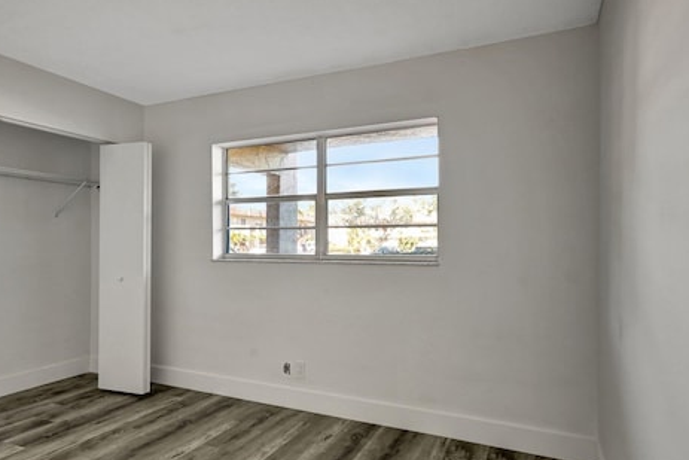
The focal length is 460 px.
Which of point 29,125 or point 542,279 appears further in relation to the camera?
point 29,125

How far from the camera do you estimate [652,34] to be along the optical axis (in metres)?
1.43

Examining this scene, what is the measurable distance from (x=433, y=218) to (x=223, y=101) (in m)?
2.07

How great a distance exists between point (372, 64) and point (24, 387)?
3.94 m

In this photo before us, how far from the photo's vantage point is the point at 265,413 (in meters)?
3.41

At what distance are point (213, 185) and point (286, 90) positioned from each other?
103 centimetres

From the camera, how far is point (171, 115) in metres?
4.17

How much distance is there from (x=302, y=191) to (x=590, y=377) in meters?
2.35

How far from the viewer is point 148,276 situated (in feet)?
12.8

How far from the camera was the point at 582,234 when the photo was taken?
8.81ft

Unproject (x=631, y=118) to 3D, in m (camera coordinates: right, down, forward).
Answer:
(1.07, -0.42, 1.73)

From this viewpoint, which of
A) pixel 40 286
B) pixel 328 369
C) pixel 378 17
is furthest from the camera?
pixel 40 286

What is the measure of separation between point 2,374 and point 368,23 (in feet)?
13.1

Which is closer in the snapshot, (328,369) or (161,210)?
(328,369)

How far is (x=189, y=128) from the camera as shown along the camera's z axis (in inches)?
160

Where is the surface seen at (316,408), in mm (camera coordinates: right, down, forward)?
(-215, 1342, 3415)

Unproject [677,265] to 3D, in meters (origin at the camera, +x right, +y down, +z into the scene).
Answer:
(0.84, 0.09, 1.17)

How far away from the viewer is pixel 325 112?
349cm

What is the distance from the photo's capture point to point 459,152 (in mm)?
3033

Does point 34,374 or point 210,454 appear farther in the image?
point 34,374

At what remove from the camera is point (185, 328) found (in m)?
4.01

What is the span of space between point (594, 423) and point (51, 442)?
3300 mm

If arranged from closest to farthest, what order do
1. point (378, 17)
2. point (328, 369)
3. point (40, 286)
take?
point (378, 17)
point (328, 369)
point (40, 286)
